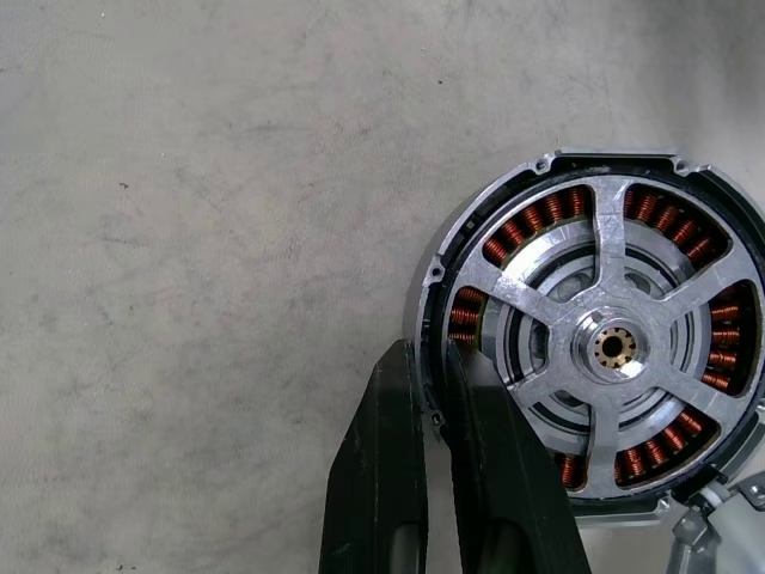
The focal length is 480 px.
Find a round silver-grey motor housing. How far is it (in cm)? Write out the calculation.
Pixel: (601, 274)
Endpoints: (584, 152), (584, 514)
Size in pixels = 514 - 152 = 362 px
Actual size ~ 7.5 cm
Distance from the camera = focal length * actual size / size in pixels = 480 * 7.5 / 362 = 9.9 cm
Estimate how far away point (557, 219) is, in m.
0.10
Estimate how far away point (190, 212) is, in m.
0.11
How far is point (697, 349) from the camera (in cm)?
9.8
